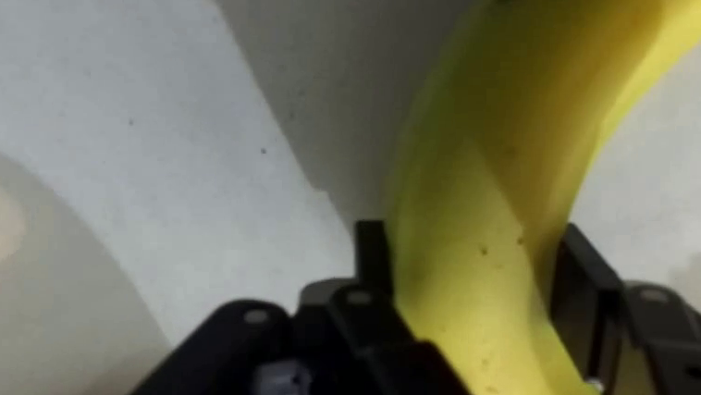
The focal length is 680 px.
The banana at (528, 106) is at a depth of 133 mm.
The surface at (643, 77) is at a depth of 140 mm.
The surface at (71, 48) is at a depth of 160 mm.
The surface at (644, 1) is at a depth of 130 mm.
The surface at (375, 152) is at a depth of 172 mm.
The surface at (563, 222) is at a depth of 146 mm.
